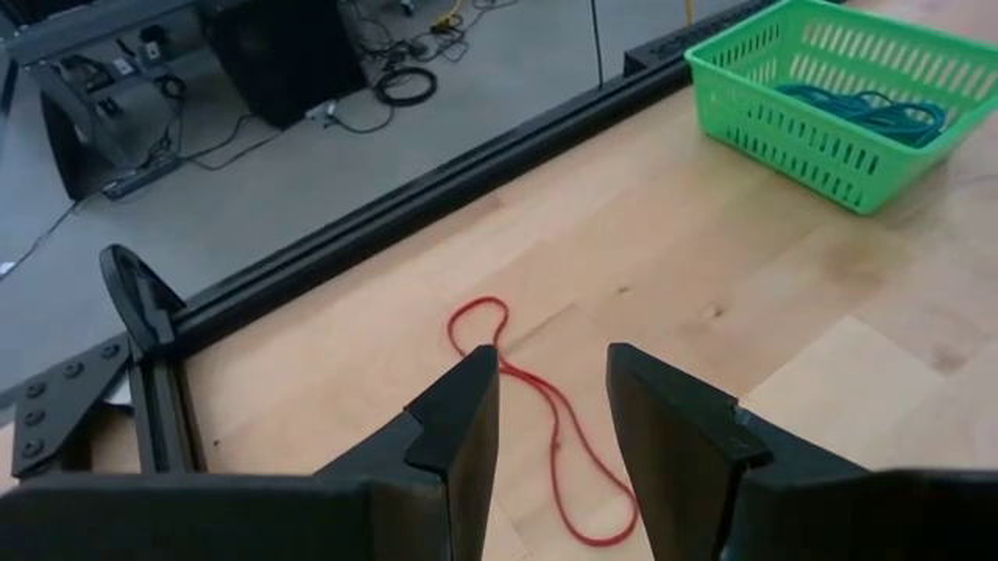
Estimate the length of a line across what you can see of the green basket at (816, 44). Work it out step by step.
True size: about 14.6 cm
Edges: (692, 69), (962, 138)
Apparent size = sqrt((962 - 692)^2 + (138 - 69)^2) = 279 px
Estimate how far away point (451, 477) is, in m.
0.06
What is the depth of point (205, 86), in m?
2.44
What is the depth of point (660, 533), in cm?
8.0
